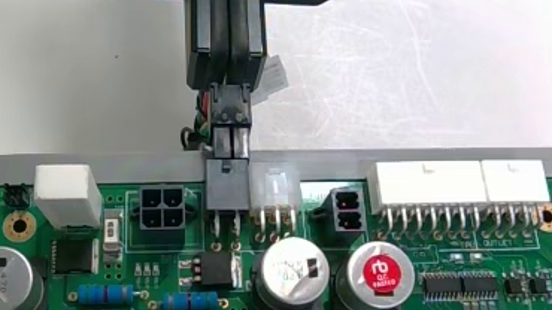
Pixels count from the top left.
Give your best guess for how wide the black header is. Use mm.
about 13 millimetres

